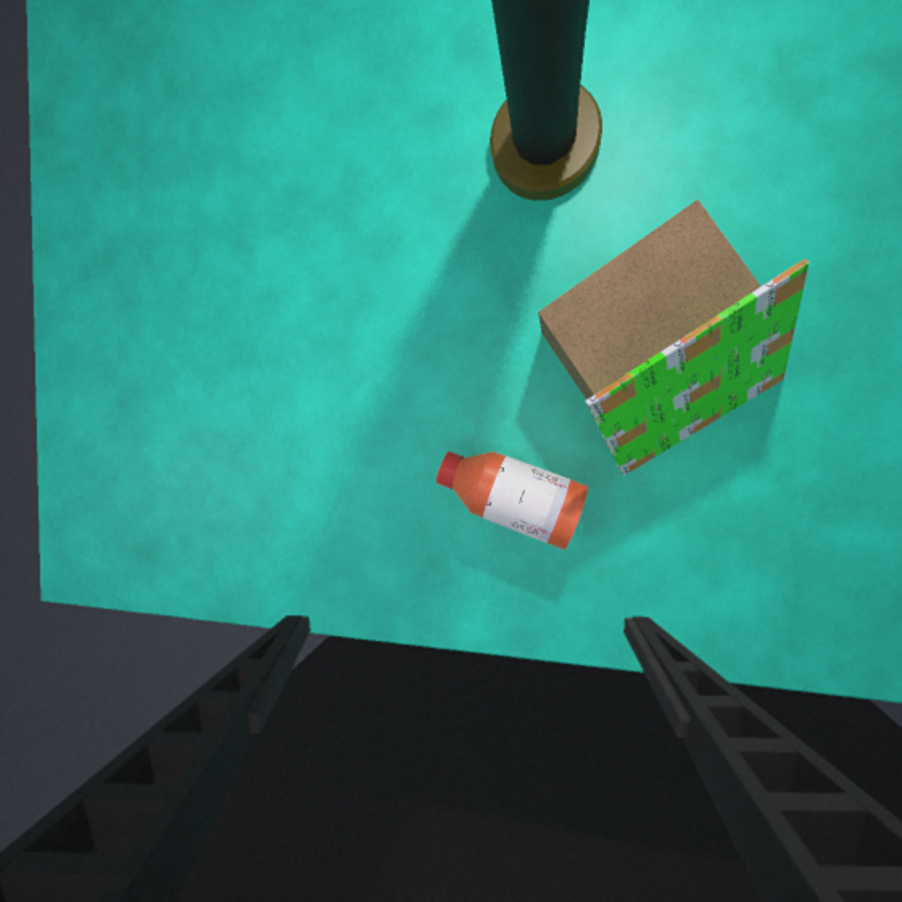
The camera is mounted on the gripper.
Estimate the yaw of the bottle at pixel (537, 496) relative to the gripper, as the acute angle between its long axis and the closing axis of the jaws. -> about 20 degrees
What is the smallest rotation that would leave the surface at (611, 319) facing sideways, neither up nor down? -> about 90 degrees
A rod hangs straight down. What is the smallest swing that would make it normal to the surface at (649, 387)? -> about 61 degrees
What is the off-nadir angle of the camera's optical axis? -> about 12 degrees
